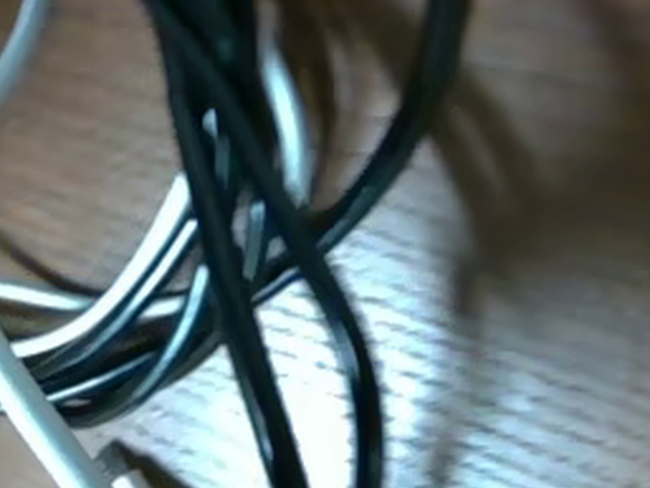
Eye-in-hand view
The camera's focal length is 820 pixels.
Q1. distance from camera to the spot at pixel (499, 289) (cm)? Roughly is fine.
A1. approximately 12 centimetres

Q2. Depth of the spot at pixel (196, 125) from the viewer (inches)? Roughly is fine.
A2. approximately 4 inches

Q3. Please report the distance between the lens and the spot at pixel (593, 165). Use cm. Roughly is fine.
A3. approximately 12 centimetres

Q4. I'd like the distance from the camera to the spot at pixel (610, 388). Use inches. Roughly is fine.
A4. approximately 5 inches

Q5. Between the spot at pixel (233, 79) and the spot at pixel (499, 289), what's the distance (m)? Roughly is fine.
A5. approximately 0.05 metres

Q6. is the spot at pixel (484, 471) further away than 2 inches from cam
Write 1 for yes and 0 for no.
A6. 1

